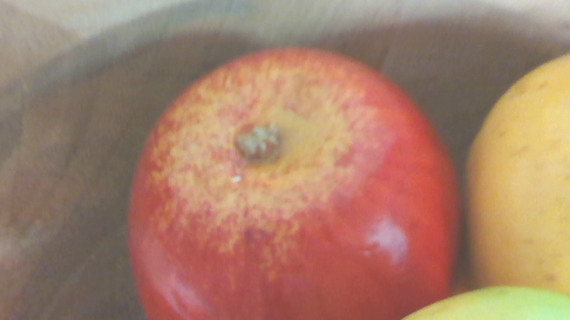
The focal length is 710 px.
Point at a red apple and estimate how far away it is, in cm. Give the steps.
Pixel: (293, 206)
Opposite edges: (146, 313), (423, 116)
Size in pixels = sqrt((423 - 146)^2 + (313 - 116)^2) = 340 px
True size: about 7.5 cm
Distance = focal length * true size / size in pixels = 710 * 7.5 / 340 = 15.7 cm
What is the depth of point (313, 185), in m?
0.144
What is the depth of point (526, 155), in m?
0.140
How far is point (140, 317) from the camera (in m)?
0.212
